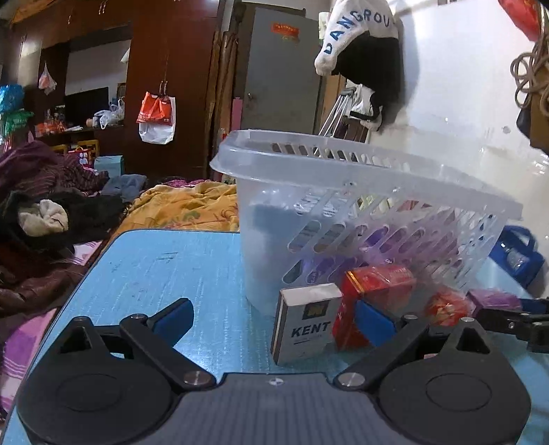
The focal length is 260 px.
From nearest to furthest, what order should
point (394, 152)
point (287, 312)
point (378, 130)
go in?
point (287, 312) → point (394, 152) → point (378, 130)

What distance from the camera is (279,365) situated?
158 millimetres

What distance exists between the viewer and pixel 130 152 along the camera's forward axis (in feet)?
6.85

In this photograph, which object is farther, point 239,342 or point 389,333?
point 239,342

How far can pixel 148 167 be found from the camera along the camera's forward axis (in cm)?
217.9

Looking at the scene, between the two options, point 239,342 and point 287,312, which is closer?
point 287,312

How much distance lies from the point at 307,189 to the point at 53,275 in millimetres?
787

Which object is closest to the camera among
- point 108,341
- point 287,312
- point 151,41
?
point 108,341

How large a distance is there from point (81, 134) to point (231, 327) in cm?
275.6

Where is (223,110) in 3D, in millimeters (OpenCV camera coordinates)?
(-489, -1105, 2369)

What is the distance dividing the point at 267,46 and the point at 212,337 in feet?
8.88

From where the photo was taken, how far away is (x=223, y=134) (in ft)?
7.76

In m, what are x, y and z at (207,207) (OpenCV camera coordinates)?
(-0.267, -0.060, 1.017)

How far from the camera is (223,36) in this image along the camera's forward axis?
209.4cm

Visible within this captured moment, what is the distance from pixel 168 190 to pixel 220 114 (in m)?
1.52

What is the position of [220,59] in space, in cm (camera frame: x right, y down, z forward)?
(-51.8, -160.2, 216.1)

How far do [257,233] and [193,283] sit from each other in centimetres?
9.5

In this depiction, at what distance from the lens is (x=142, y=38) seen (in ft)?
5.49

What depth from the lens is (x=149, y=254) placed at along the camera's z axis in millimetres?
262

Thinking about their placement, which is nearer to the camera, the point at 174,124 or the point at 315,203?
the point at 315,203

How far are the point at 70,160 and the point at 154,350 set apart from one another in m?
1.47

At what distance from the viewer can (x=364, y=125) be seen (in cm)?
136.9

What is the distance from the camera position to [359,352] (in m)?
0.17
